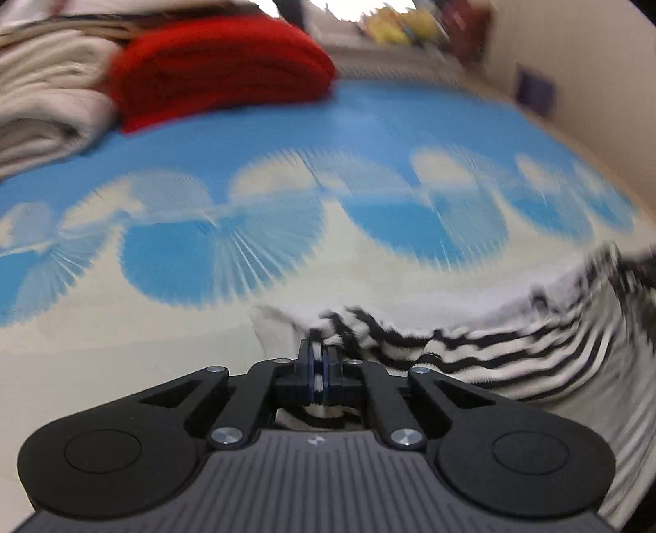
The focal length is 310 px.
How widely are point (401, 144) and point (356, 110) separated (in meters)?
0.202

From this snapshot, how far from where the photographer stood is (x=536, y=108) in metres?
0.961

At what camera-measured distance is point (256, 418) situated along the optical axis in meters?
0.067

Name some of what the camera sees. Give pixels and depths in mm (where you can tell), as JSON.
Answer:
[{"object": "blue-and-cream patterned bedspread", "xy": [287, 135], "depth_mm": 548}, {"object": "folded red blanket", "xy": [222, 66], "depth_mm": 542}, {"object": "black-and-white striped garment", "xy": [513, 353]}]

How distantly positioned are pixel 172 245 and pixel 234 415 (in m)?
0.312

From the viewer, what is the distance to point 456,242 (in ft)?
1.181

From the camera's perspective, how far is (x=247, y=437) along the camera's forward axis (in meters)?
0.058

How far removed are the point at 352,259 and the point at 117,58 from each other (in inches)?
28.68

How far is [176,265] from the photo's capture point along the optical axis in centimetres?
30.9

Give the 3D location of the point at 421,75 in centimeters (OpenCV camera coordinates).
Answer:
(44.9, -87.4, 109.3)

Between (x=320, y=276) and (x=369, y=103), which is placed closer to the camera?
(x=320, y=276)

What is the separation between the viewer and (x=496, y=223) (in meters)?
0.397

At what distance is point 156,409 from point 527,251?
0.450 m

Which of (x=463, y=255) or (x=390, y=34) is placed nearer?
(x=463, y=255)

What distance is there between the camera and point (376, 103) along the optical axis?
0.728 m

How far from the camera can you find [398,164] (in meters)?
0.489

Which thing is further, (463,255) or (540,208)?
(540,208)

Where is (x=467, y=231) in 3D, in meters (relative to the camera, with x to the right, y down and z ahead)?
(0.200, -0.056, 0.378)
